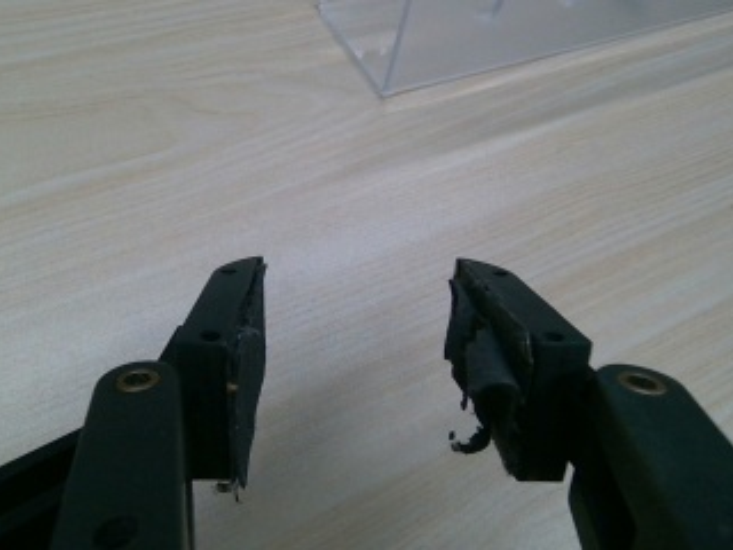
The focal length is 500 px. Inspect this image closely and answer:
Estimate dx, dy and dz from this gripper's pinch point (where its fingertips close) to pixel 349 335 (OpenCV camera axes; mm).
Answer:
(-4, 11, 28)

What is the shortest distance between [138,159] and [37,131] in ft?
0.120

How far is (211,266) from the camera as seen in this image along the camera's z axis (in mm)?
144

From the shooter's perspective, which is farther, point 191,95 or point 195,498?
point 191,95

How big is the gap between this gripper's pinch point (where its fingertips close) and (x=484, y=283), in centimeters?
3.0

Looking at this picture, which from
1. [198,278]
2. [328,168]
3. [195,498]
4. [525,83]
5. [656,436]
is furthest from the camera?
[525,83]

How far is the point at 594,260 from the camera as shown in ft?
0.564

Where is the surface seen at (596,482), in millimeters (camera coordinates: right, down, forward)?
(30, 28, 69)

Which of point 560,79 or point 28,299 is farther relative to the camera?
point 560,79

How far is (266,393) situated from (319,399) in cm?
1.4

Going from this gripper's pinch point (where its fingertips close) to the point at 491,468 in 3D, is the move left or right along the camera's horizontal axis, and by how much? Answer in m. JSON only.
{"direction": "right", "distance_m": 0.032}

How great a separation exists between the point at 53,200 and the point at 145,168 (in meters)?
0.030

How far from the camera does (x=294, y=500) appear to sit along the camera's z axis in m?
0.117

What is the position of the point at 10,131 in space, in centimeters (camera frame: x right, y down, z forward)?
(-12.0, -4.8, 15.4)

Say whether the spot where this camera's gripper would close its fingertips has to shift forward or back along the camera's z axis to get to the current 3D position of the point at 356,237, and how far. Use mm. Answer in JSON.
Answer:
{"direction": "forward", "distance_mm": 46}

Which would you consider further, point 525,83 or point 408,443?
point 525,83

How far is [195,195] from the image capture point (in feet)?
0.510

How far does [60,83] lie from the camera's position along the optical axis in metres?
0.169

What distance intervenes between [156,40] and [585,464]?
0.666 ft

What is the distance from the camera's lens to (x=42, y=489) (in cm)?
6.1

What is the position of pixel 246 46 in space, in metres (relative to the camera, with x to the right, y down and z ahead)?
(-0.049, -0.093, 0.196)

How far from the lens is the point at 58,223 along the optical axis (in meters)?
0.141

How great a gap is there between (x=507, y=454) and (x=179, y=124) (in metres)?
0.149

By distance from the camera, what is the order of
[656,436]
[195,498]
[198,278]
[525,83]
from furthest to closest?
1. [525,83]
2. [198,278]
3. [195,498]
4. [656,436]

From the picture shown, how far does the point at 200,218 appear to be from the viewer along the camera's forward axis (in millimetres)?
151

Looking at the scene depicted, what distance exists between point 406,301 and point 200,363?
0.087 metres

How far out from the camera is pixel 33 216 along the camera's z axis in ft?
0.462
